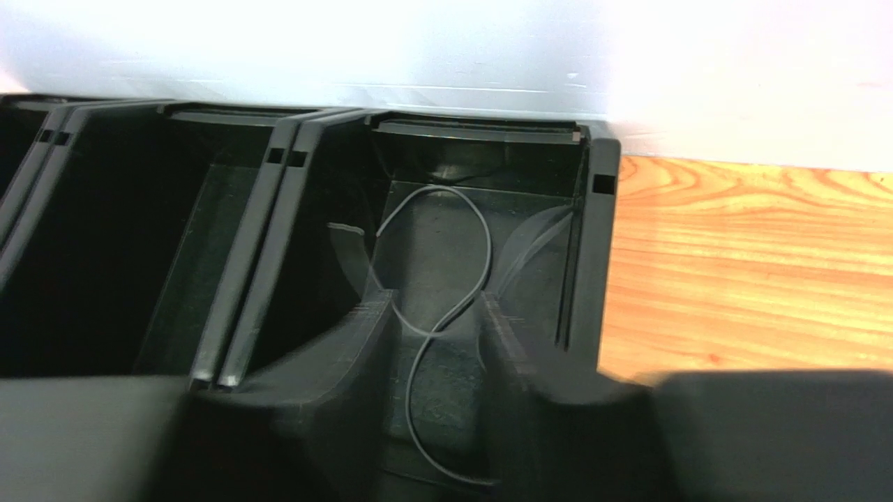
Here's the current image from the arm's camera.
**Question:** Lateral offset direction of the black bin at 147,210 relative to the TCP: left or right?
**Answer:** For the black bin at 147,210, it's left.

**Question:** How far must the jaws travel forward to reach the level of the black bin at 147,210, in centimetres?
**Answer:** Close to 8.8 cm.

